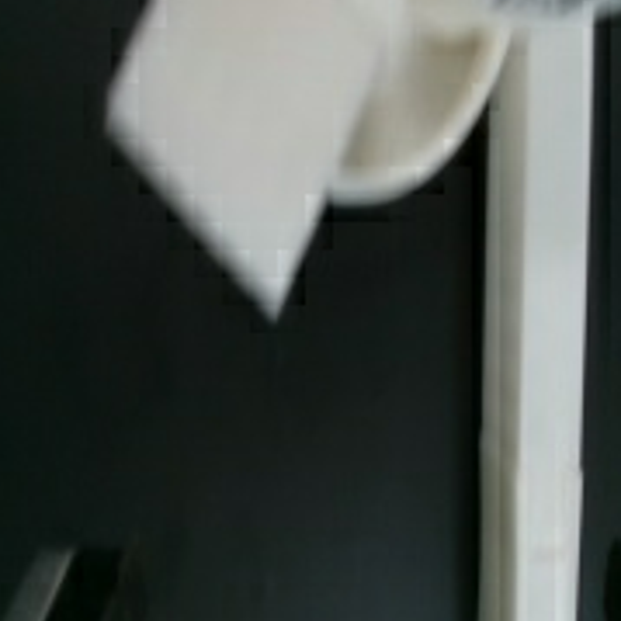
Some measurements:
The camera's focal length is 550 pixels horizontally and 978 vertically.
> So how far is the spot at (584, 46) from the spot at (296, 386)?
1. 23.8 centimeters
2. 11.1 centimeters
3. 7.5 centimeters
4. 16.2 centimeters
2.
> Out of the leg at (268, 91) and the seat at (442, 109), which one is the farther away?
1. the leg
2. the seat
2.
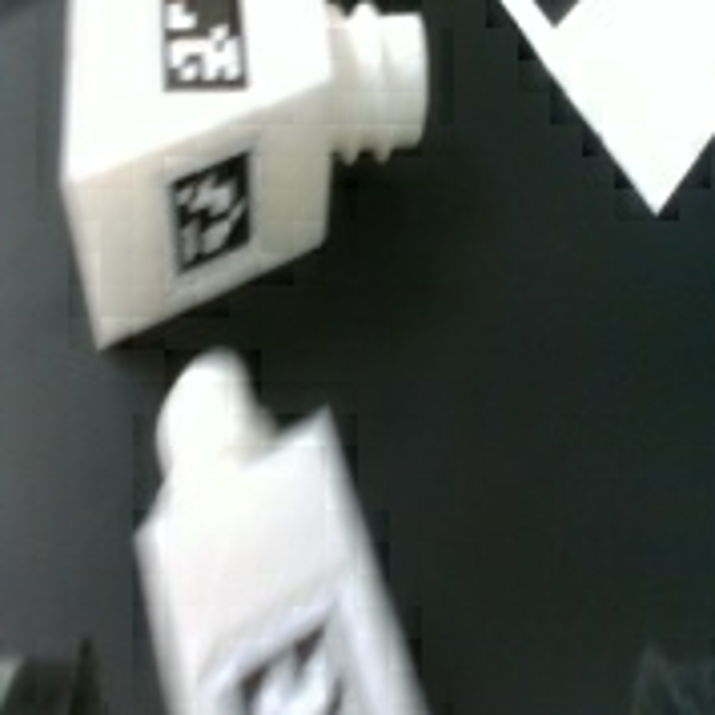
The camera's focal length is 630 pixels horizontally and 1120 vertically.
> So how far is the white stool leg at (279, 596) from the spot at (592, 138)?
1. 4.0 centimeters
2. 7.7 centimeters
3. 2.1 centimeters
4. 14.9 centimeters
4.
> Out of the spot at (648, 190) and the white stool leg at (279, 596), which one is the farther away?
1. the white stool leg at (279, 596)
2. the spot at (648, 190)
2.
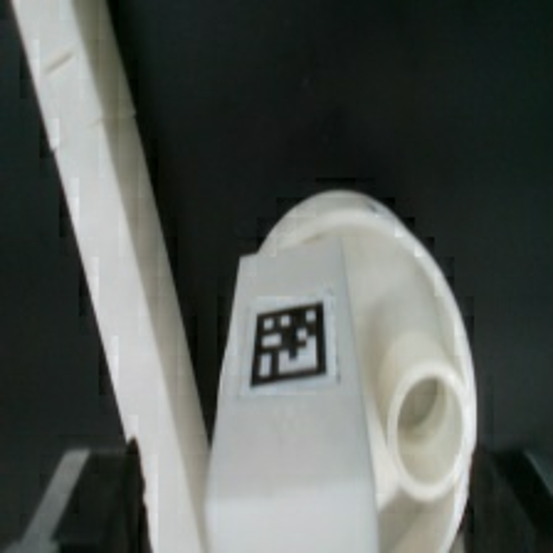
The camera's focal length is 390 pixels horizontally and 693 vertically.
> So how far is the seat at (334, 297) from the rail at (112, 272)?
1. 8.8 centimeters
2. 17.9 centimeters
1.
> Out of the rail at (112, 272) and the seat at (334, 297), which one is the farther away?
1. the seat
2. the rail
2.
